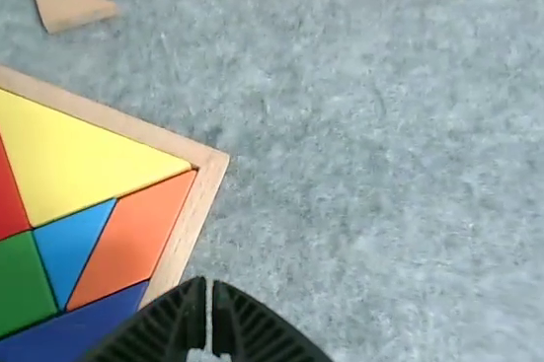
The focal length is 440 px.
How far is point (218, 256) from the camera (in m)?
0.19
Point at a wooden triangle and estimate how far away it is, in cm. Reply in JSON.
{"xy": [66, 7], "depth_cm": 20.9}
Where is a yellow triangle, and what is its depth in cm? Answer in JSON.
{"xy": [71, 165], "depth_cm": 18.6}
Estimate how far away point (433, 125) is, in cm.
20.9
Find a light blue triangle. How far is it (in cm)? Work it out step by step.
Position in the image: (66, 241)
Edge pixels: (35, 229), (89, 255)
Size in pixels = sqrt((89 - 35)^2 + (255 - 229)^2) = 60 px
Actual size ≈ 2.4 cm
Distance = focal length * actual size / size in pixels = 440 * 2.4 / 60 = 17.6 cm
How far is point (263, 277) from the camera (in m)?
0.19
